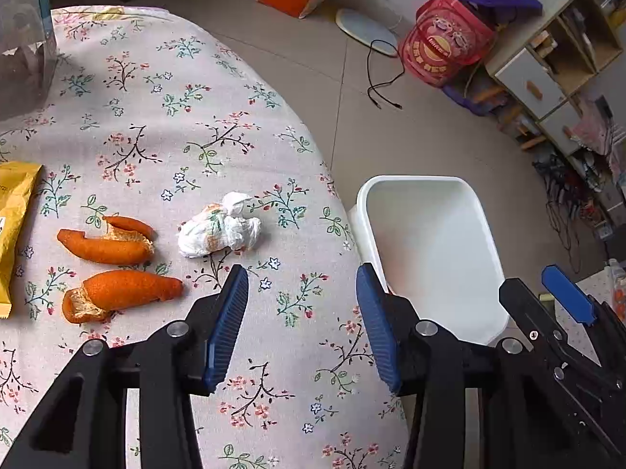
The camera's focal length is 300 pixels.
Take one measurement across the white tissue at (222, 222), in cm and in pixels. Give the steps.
Actual size ≈ 5.6 cm
Edges: (180, 230), (256, 217)
Size in the image = sqrt((256 - 180)^2 + (230 - 217)^2) = 77 px
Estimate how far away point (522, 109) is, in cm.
102.3
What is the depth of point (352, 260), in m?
0.254
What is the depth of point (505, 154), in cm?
109.5
